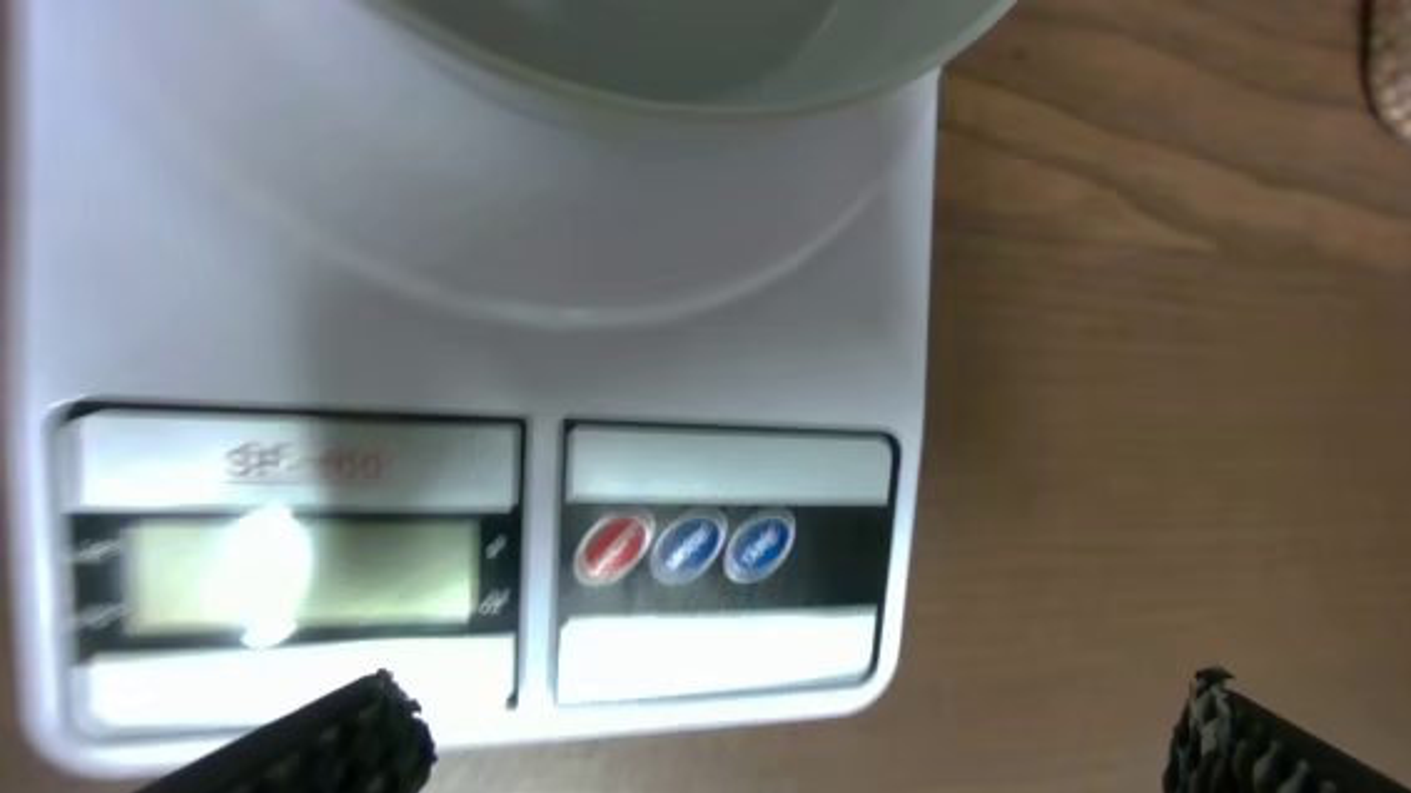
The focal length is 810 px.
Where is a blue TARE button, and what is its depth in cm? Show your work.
Pixel: (761, 539)
Edge pixels: (760, 512), (760, 579)
Apparent span = 579 - 512 = 67 px
True span ≈ 1.4 cm
Depth = focal length × true span / apparent span = 810 × 1.4 / 67 = 16.9 cm
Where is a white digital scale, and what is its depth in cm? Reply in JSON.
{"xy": [467, 372], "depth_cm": 14.0}
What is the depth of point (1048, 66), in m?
0.203
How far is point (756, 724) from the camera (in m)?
0.182
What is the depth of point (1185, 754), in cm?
9.9
